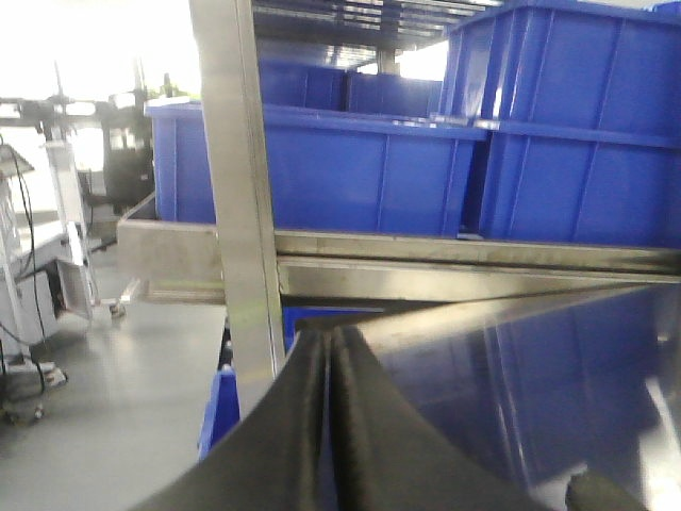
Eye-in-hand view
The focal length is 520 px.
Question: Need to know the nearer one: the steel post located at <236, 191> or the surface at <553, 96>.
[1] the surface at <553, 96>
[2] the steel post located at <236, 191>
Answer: [2] the steel post located at <236, 191>

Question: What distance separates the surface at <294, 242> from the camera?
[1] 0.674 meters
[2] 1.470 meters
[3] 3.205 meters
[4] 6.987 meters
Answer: [1] 0.674 meters

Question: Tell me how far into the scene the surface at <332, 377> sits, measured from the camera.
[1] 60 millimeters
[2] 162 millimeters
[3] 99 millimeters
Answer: [3] 99 millimeters

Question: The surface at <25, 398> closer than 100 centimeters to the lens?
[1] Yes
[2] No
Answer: [2] No

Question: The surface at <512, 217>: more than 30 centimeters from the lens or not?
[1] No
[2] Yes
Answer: [2] Yes

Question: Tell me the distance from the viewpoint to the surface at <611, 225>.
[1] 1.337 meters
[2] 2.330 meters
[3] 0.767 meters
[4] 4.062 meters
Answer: [3] 0.767 meters

